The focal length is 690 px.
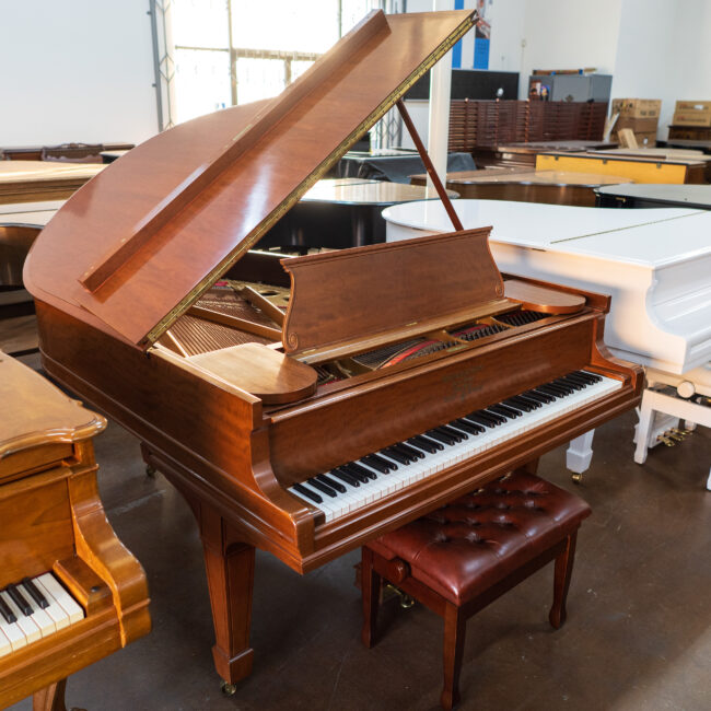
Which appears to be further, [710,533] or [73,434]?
[710,533]

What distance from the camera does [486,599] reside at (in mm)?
1854

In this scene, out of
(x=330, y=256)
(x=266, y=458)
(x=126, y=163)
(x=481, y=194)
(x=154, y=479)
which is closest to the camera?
(x=266, y=458)

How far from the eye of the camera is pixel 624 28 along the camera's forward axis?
1222 cm

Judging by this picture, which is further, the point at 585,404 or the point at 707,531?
the point at 707,531

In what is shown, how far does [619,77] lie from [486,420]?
1246 centimetres

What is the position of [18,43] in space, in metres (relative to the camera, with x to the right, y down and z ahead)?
(-3.63, -3.36, 7.39)

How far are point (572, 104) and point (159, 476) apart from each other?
11.0 metres

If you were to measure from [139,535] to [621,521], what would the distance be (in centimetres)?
200

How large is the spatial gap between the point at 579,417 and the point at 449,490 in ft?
1.98

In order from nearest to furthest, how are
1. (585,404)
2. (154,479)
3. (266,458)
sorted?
(266,458), (585,404), (154,479)

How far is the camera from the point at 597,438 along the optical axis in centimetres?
362

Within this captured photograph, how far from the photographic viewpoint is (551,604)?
238cm

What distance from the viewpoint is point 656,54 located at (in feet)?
42.8

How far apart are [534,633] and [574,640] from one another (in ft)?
0.42

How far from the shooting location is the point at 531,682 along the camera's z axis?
206cm

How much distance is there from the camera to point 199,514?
188cm

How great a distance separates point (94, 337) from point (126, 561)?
1.06m

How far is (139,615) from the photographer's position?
1.30 m

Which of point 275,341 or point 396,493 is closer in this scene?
point 396,493

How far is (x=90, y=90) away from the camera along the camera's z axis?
8.06 metres

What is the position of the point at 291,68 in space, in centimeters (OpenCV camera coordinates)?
(-95, -427, 1021)

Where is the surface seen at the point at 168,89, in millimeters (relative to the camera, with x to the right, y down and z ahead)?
(-2374, -3390, 8742)
